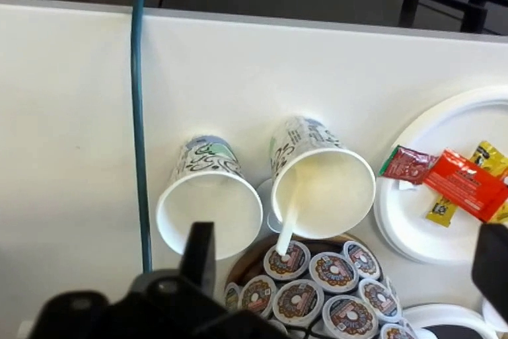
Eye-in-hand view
Teleop here, how wide is the Donut Shop coffee pod at (332, 271) so I can set the jaws?
A. 7 centimeters
B. 3 centimeters
C. 2 centimeters
D. 5 centimeters
D
Give me the depth of the Donut Shop coffee pod at (332, 271).
A. 77 centimeters
B. 48 centimeters
B
